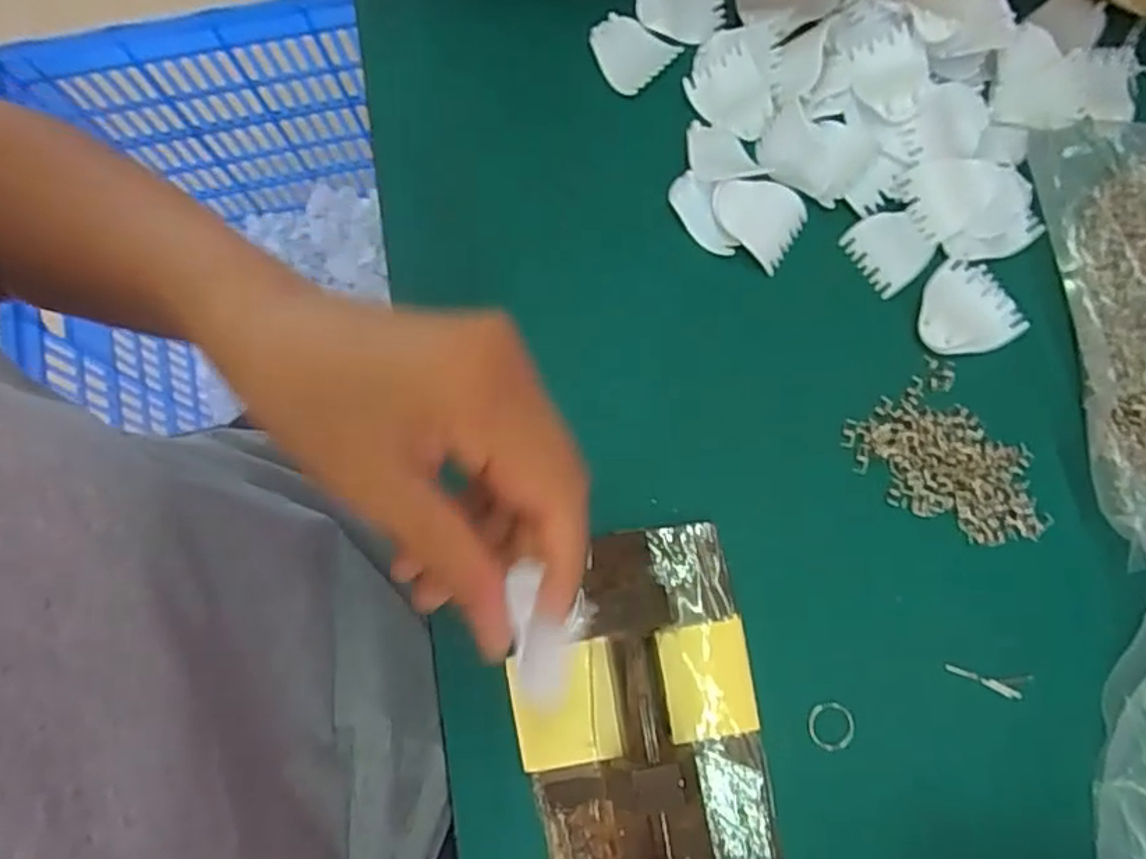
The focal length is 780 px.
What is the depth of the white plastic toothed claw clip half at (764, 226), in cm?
40.1
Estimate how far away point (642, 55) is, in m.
0.42
